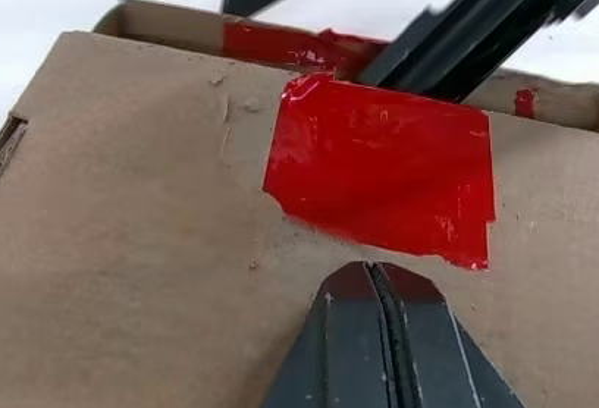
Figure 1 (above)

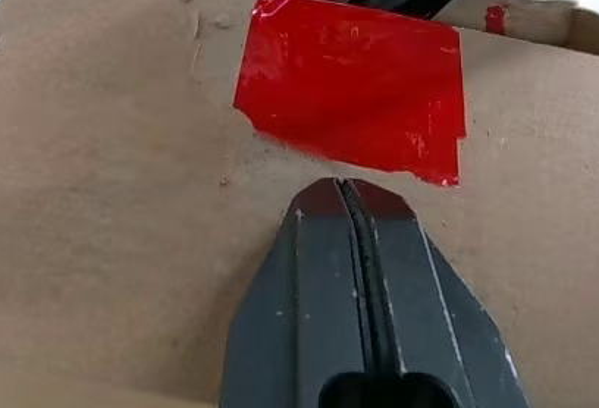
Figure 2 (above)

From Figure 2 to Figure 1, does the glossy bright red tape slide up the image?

No

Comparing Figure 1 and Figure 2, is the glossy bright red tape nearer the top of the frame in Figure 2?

Yes

